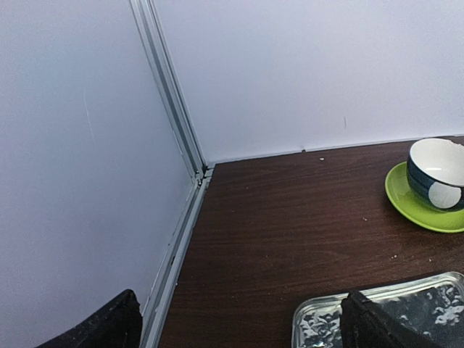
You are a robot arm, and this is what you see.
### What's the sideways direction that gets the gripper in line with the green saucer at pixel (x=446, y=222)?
right

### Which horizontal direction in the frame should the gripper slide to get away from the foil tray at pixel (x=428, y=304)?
left

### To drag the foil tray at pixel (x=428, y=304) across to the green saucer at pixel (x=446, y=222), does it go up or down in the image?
up

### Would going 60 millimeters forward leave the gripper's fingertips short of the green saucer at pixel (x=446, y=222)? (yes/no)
yes

